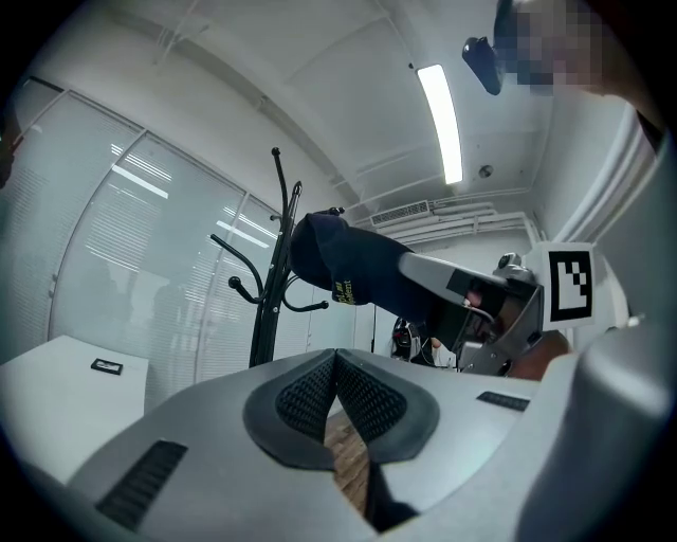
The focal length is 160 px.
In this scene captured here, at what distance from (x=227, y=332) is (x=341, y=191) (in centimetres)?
243.7

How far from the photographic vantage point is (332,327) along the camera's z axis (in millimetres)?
2115

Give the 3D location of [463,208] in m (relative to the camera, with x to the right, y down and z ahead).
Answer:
(1.759, -0.875, 1.802)

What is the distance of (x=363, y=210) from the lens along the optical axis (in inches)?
109.43

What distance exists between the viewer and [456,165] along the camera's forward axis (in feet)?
3.728

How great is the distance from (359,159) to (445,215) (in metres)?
1.451

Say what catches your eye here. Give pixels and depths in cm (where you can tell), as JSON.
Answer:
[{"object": "coat rack", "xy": [272, 296], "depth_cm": 35.0}, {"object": "cap", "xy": [344, 260]}]

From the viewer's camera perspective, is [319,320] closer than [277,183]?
No

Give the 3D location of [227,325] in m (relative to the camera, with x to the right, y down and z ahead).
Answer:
(-0.845, 0.424, 1.055)

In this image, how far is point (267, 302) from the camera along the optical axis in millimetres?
345

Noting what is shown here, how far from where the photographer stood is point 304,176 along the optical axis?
186.2 centimetres

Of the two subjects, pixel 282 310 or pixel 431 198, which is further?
pixel 431 198

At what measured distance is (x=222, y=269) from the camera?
3.521 ft

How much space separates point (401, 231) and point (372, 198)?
2.169 feet

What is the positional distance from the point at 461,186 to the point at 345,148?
1.706 metres

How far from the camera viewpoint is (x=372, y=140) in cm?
157.2

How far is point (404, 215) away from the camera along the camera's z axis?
6.842ft

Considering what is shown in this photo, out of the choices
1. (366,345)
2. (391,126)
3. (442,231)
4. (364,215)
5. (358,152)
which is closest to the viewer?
(391,126)
